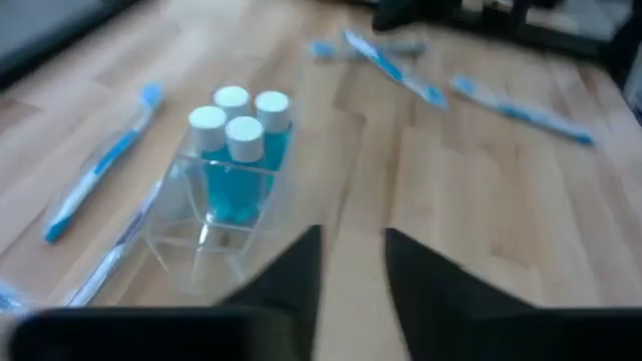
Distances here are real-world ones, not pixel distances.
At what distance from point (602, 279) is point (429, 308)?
28.8cm

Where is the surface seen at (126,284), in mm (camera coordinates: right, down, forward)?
(-138, 71, 225)

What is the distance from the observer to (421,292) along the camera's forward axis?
0.073 meters

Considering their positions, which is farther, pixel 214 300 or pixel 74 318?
pixel 214 300

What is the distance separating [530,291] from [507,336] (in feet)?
0.825

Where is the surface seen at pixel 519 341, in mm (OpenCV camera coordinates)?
(26, 21, 42)

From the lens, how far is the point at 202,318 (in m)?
0.035

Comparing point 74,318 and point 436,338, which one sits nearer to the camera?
point 74,318

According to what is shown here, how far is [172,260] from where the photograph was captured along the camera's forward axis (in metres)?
0.243

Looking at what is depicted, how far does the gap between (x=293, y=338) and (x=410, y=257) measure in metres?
0.038

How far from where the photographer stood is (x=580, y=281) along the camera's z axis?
0.261 m

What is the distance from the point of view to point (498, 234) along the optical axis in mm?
277

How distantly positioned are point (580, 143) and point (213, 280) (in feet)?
1.309

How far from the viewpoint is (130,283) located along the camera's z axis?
227 millimetres

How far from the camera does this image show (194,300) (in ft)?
0.748

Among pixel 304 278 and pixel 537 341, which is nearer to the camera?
pixel 537 341

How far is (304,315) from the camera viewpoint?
6.8 cm

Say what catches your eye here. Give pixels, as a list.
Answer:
- toothbrushing station [217, 205]
